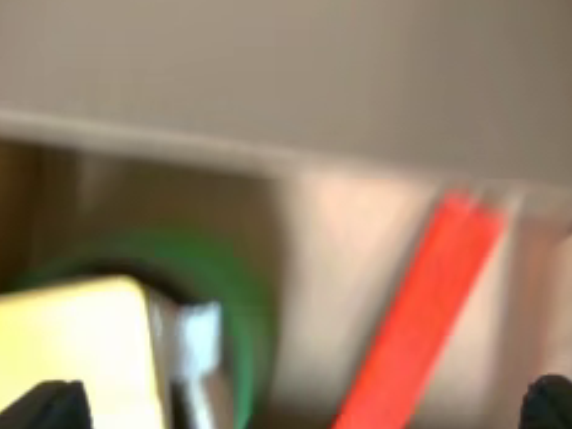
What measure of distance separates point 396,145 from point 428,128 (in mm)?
10

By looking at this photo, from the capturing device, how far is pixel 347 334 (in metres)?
0.30

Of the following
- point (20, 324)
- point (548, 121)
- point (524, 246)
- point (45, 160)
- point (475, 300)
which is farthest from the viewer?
point (45, 160)

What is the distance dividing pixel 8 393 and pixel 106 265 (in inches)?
1.94

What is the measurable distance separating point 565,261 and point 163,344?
4.24 inches

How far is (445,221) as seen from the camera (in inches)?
10.33

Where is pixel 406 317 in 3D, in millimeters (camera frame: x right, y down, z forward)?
(39, 33, 263)

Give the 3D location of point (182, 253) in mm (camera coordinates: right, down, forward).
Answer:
(-35, 13, 277)

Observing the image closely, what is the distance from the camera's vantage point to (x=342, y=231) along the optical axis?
0.29 meters

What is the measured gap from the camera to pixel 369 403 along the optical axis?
26.6cm

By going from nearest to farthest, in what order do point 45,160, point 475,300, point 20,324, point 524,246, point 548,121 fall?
point 548,121
point 20,324
point 524,246
point 475,300
point 45,160

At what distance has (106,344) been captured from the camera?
21.4cm

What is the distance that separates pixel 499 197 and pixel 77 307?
113 millimetres

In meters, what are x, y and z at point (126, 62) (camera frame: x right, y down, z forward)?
(-0.044, -0.043, 0.220)

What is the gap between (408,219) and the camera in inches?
11.47

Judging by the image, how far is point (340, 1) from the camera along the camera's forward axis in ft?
0.77

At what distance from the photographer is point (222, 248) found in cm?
29.9

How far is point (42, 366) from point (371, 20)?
13.2 centimetres

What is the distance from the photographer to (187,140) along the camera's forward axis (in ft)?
0.66

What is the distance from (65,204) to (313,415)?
0.406 feet

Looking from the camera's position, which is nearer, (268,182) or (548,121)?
(548,121)

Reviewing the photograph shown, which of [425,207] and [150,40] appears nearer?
[150,40]

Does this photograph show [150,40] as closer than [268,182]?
Yes
